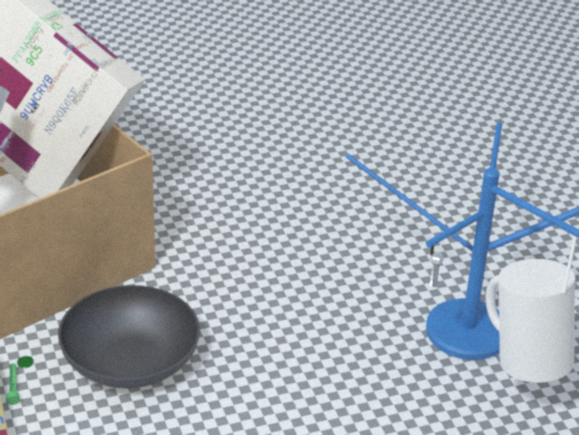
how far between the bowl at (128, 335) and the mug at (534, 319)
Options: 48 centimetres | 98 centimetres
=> 48 centimetres
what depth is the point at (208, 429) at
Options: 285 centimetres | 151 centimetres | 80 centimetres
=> 151 centimetres
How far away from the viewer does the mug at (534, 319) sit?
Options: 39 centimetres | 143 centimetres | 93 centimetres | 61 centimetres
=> 143 centimetres
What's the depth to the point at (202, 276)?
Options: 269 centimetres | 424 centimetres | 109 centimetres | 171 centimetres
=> 171 centimetres
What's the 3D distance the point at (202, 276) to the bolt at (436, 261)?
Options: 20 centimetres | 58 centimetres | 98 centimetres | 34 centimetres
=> 34 centimetres
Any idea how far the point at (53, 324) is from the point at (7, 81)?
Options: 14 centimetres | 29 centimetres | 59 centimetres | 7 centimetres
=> 29 centimetres
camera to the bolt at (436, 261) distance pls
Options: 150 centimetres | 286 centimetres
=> 150 centimetres
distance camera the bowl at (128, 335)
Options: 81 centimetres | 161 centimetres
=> 161 centimetres
